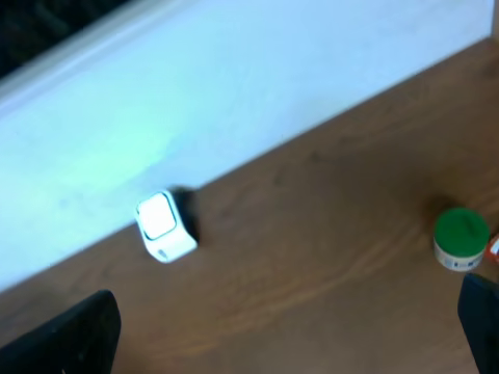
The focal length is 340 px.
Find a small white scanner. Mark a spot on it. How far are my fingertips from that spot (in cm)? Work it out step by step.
Where the fingertips would meet: pixel (279, 309), depth ≈ 9.5 cm
Small white scanner: pixel (171, 242), depth ≈ 65.1 cm
Forward = object depth - fingertip depth = 65.1 - 9.5 = 55.6 cm
Right of the fingertips ≈ -21.0 cm
Down from the fingertips ≈ 7.5 cm
Distance = sqrt(forward^2 + right^2 + down^2) = sqrt(55.6^2 + (-21.0)^2 + 7.5^2) = 59.9 cm
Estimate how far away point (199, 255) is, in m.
0.68
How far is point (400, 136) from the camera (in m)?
0.66
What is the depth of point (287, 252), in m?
0.62
